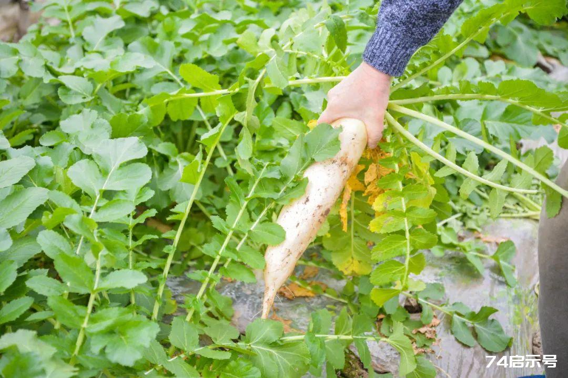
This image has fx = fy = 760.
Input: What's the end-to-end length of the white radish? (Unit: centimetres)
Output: 28.8 cm
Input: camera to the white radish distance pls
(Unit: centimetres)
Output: 99.4 cm
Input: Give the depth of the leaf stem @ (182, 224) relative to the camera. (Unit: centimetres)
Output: 97.1 cm
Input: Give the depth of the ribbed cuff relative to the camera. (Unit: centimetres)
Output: 90.6 cm
